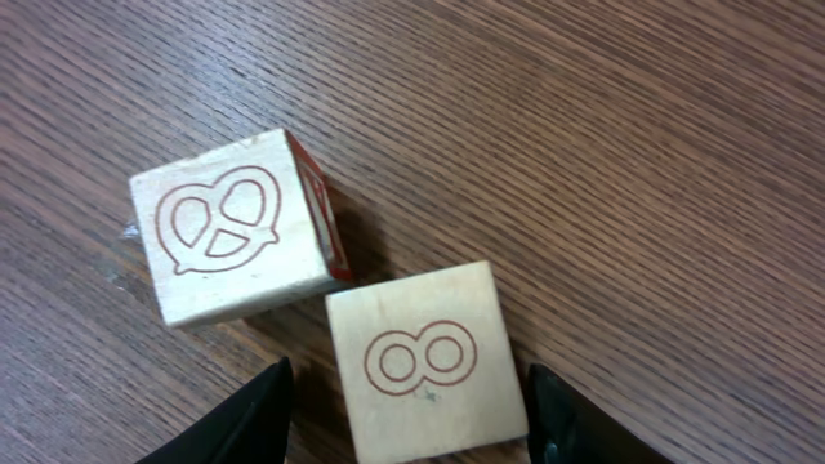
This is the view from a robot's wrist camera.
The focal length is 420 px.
Relative to the gripper, the pale wooden pretzel cube at [233, 245] is on the left.
The distance from the camera to the pale wooden figure-eight cube at [424, 367] is 0.071 metres.
In its own frame, the gripper should go toward the pale wooden figure-eight cube at [424, 367] by 0.003 metres to the right and 0.021 metres up.
